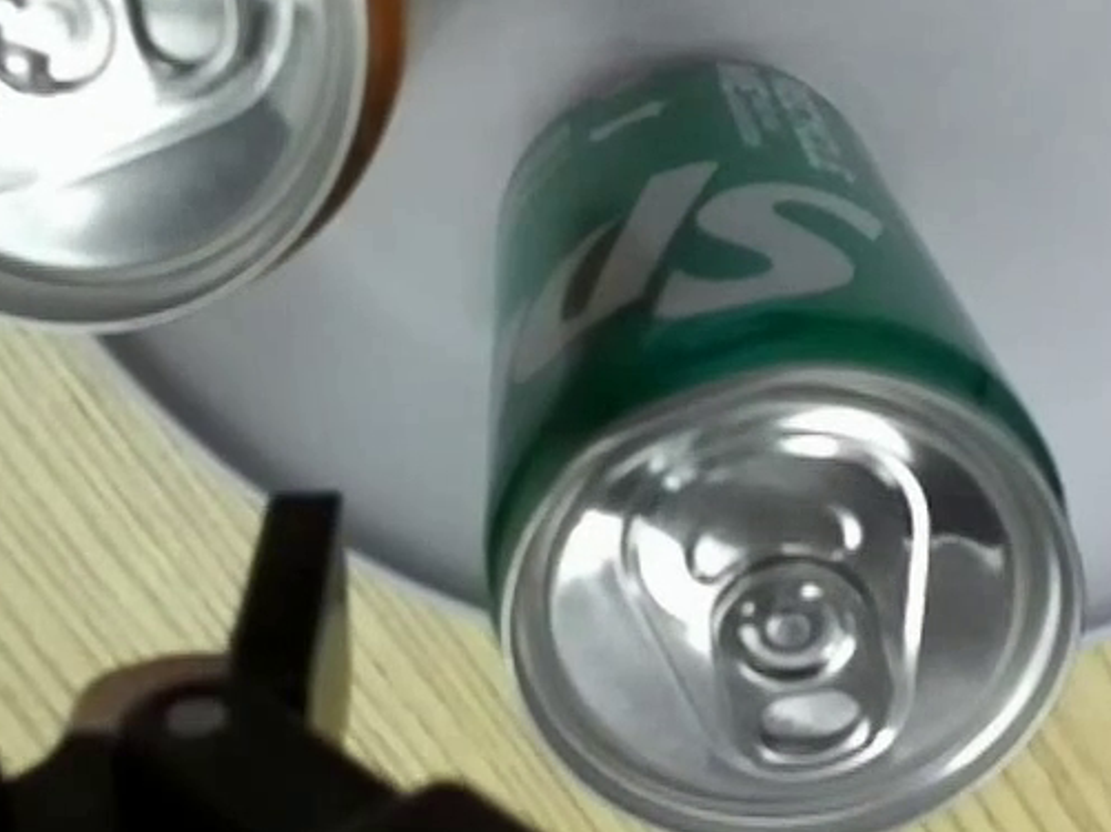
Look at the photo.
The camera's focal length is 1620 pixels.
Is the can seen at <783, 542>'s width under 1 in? no
